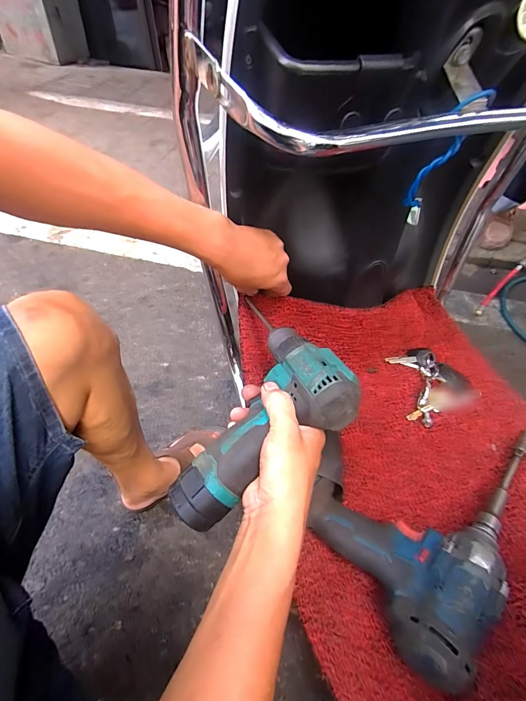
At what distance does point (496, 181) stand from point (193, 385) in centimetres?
73.6

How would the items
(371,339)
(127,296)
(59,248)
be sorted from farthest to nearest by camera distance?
1. (59,248)
2. (127,296)
3. (371,339)

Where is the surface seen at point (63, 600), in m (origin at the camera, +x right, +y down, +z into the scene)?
(-0.357, 0.448, 0.604)

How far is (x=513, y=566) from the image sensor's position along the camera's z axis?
1.131 feet

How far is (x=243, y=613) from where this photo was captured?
234 millimetres

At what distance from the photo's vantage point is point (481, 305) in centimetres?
105.0

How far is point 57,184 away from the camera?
0.276 metres

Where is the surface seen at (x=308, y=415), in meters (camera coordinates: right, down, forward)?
(0.041, 0.059, 0.309)

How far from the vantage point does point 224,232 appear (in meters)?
0.371

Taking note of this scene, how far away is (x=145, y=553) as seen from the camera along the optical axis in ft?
2.135

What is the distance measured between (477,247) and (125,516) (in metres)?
1.333

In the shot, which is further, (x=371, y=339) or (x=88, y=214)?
(x=371, y=339)

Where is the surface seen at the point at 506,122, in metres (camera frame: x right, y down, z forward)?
(0.203, -0.190, 0.281)

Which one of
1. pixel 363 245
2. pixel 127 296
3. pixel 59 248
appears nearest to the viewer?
pixel 363 245

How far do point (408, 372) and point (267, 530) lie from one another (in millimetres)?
380

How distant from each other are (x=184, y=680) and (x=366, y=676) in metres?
0.181

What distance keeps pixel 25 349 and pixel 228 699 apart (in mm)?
314

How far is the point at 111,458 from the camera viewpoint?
504mm

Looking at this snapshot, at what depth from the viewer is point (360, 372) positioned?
0.549m

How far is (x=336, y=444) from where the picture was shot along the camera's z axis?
15.68 inches

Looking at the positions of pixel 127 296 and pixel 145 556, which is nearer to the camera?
pixel 145 556

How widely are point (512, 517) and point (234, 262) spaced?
0.436 metres

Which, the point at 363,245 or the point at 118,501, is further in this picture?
the point at 118,501
